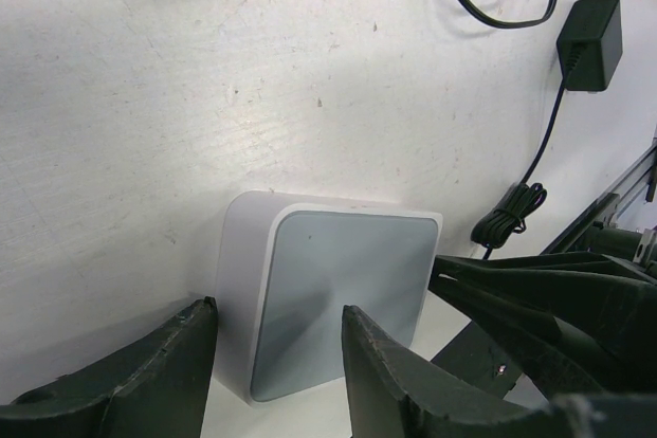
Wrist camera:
Input: Quick check: fingertips to the plug at (589, 41), along the approach axis, how far? A rough figure will do.
Output: 20 centimeters in the pointing direction.
Input: Please say if the plug at (589, 41) is on the left or right of the tool.
Output: Right, I think.
